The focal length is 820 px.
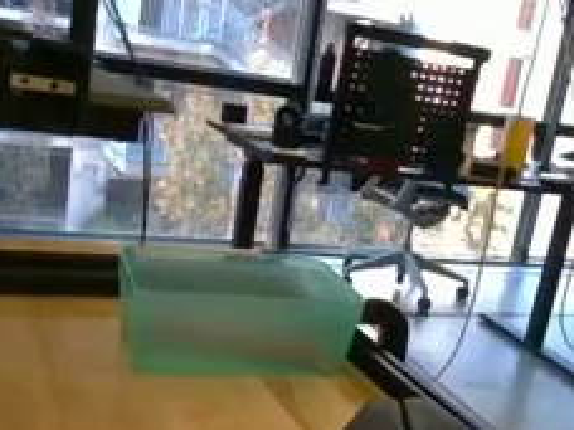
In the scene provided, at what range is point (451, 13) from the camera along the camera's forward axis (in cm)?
421.4

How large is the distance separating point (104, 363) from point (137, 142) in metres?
0.628

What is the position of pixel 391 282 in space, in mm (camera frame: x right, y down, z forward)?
(512, 334, 3936)

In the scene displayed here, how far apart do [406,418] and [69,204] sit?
3.669 meters

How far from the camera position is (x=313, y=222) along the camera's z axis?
406.2 cm

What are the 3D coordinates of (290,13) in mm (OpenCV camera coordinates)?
(25, -925, 3890)

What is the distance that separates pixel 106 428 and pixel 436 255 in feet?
12.523

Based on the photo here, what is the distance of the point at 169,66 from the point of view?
12.108 ft

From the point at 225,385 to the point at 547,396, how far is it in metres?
2.641

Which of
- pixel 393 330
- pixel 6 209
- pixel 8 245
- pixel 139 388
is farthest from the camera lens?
pixel 6 209

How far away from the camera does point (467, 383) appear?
2.977 meters

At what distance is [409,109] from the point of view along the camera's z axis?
2.546 meters

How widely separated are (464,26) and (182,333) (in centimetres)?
393.8

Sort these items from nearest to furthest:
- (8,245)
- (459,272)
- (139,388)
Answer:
(139,388)
(8,245)
(459,272)

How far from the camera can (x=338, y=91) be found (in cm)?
244.3

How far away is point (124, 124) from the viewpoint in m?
1.159

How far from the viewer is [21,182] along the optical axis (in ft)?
11.663

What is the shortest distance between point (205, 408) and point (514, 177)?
8.264 ft

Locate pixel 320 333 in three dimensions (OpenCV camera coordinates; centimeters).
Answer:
(2.8, 9.4, 63.8)

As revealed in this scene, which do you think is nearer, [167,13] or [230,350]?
[230,350]

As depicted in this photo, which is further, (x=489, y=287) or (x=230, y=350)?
(x=489, y=287)

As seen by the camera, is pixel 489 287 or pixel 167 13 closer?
pixel 167 13

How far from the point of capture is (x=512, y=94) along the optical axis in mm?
4471
